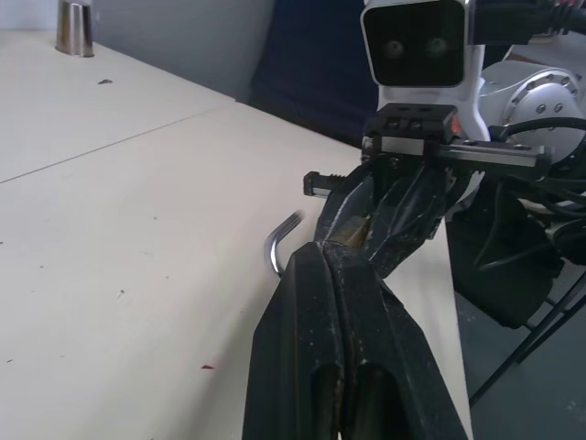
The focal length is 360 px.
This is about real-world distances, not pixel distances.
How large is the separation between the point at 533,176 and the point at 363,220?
68 mm

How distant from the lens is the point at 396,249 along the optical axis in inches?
4.89

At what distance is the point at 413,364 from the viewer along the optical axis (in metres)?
0.06

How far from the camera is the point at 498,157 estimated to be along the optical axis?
145mm

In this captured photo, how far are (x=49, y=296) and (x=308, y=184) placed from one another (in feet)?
0.53

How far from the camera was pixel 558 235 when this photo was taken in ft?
0.94

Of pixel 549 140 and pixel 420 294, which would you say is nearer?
pixel 549 140

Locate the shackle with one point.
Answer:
(274,245)

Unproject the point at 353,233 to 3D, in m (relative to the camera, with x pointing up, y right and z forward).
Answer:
(-0.004, 0.023, 0.136)

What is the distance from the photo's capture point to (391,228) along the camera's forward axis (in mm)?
122

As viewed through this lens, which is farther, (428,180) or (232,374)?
(232,374)

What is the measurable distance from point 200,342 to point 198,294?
3.5 cm

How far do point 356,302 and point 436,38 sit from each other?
4.85 inches

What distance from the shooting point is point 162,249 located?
0.824ft

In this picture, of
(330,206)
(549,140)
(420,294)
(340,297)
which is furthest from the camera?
(420,294)

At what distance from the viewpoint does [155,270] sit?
0.23 metres

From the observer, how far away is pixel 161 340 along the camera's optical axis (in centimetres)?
19.6

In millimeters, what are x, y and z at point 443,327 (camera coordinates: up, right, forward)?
(-85, 121, 286)
